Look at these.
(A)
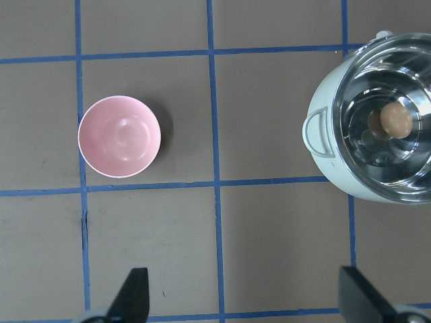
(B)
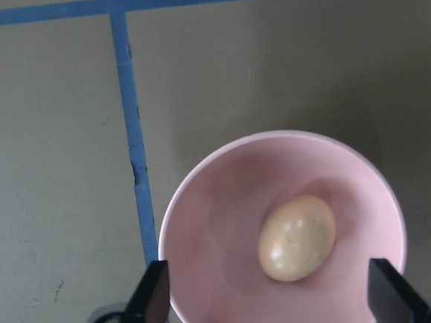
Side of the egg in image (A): right.
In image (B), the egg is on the right.
